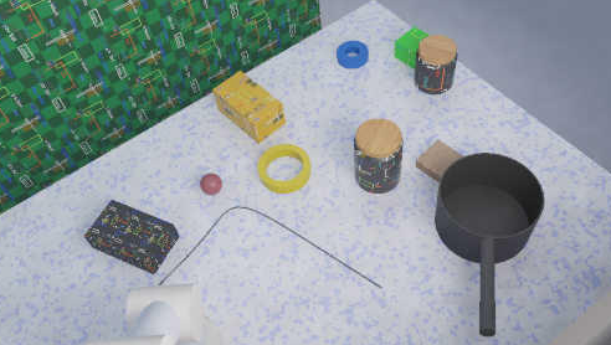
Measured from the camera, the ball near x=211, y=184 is 112cm away.
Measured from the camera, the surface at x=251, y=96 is 121cm away.
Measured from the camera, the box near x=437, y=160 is 113cm away.
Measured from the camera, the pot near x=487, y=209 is 108cm away.
